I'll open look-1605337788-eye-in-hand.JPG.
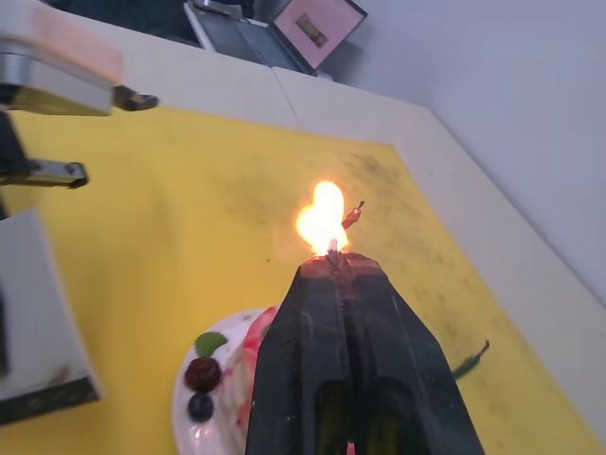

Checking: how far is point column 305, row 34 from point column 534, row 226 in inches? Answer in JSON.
{"result_in": 31.8}

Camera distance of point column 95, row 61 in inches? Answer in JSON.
{"result_in": 6.4}

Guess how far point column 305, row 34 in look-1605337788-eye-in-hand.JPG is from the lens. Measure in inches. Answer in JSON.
{"result_in": 42.0}

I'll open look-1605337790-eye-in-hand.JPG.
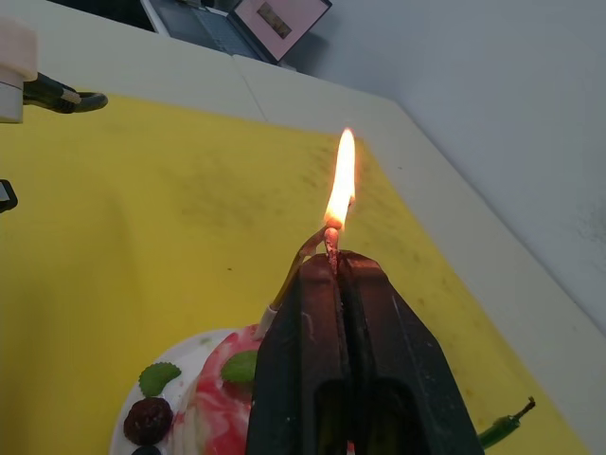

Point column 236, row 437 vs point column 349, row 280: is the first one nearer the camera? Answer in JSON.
{"result": false}

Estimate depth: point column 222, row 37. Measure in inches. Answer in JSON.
{"result_in": 37.3}

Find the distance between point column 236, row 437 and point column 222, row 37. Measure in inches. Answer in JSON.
{"result_in": 39.8}

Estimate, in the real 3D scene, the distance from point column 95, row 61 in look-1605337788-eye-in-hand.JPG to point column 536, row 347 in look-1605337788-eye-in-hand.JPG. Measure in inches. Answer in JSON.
{"result_in": 18.5}

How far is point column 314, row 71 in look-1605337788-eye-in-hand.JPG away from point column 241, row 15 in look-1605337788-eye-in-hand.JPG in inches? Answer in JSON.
{"result_in": 12.2}

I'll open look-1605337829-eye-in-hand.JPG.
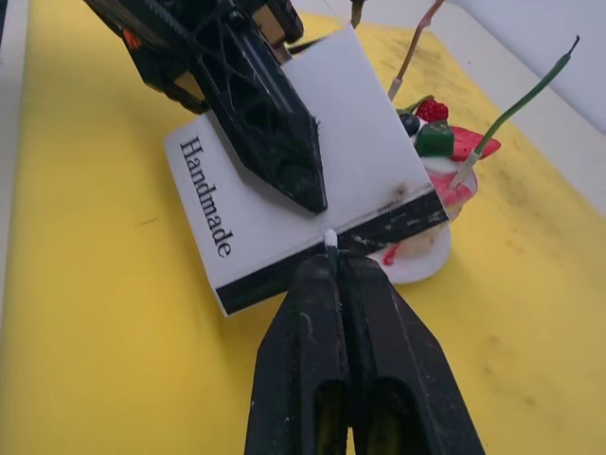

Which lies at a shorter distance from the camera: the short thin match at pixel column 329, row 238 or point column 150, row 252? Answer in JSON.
{"result": "short thin match at pixel column 329, row 238"}

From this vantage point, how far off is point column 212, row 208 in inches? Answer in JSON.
{"result_in": 5.4}

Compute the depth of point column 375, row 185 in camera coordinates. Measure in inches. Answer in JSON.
{"result_in": 4.7}

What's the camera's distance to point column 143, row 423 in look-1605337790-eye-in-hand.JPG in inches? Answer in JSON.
{"result_in": 6.1}

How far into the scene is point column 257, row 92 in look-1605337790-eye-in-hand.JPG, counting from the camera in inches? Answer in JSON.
{"result_in": 20.9}

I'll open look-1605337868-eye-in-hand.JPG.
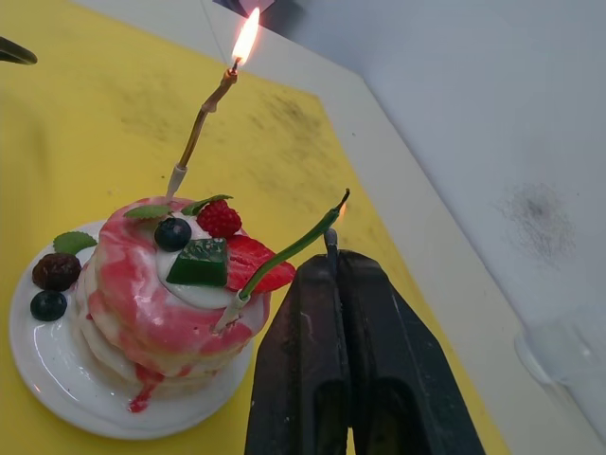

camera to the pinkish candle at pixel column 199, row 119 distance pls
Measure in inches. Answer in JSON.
{"result_in": 6.1}

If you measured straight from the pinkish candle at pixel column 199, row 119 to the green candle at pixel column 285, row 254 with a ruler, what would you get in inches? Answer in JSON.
{"result_in": 2.8}

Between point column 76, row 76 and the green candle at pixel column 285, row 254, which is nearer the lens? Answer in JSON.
{"result": "green candle at pixel column 285, row 254"}

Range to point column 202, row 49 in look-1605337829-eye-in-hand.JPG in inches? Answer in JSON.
{"result_in": 5.1}

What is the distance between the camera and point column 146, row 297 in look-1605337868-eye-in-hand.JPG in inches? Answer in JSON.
{"result_in": 5.5}

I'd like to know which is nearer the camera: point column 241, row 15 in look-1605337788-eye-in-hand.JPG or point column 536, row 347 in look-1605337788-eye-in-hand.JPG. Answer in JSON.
{"result": "point column 536, row 347 in look-1605337788-eye-in-hand.JPG"}

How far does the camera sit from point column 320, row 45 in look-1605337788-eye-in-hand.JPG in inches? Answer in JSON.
{"result_in": 40.8}

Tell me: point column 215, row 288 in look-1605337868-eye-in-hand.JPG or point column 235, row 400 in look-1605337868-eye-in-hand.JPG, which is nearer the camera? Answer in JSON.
{"result": "point column 215, row 288 in look-1605337868-eye-in-hand.JPG"}

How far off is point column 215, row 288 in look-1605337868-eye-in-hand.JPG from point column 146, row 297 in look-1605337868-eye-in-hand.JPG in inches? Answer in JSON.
{"result_in": 1.0}

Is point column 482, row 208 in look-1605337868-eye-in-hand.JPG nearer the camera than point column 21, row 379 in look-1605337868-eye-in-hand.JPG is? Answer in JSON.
{"result": false}

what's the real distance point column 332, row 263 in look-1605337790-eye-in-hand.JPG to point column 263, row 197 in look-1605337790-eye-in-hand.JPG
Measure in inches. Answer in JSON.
{"result_in": 10.4}

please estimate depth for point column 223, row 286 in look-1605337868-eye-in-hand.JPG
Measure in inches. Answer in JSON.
{"result_in": 5.9}

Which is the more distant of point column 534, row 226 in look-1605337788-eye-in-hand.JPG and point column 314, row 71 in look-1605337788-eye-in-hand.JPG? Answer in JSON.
{"result": "point column 314, row 71 in look-1605337788-eye-in-hand.JPG"}

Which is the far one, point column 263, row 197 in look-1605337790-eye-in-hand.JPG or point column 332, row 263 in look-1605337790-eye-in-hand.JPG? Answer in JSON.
{"result": "point column 263, row 197 in look-1605337790-eye-in-hand.JPG"}

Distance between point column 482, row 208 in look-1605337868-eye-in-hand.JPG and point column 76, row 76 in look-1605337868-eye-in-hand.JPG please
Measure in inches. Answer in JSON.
{"result_in": 23.3}

